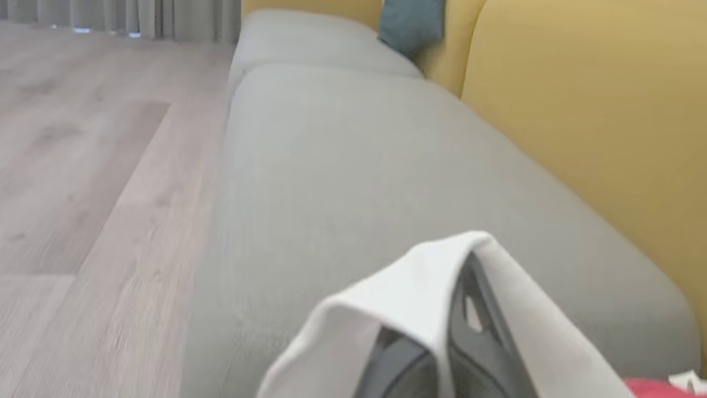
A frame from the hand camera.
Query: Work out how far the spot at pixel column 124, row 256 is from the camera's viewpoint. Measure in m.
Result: Somewhere near 1.157 m.
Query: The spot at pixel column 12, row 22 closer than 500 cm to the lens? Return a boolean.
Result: true
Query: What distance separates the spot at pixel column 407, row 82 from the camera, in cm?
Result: 137.6 cm.
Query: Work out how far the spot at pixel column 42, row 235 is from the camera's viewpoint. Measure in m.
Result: The camera is 1.208 m from the spot at pixel column 42, row 235.
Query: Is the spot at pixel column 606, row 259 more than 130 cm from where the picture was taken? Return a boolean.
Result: false
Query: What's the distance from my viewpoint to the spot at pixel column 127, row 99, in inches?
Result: That's 84.9 in.
